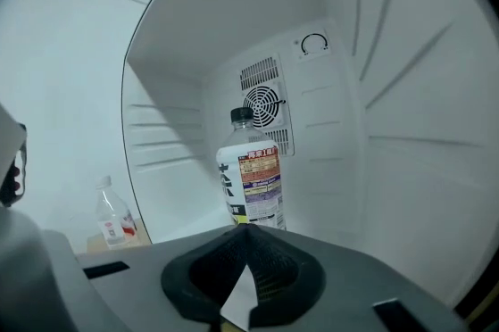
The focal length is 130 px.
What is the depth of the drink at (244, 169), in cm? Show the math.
Real size ≈ 7.1 cm
Endpoints: (219, 172), (279, 167)
Size in the image = √((279 − 219)² + (172 − 167)²) = 60 px
Distance = focal length × real size / size in the image = 130 × 7.1 / 60 = 15.4 cm
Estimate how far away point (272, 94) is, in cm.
24.0
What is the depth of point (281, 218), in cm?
16.3
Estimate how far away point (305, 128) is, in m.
0.22
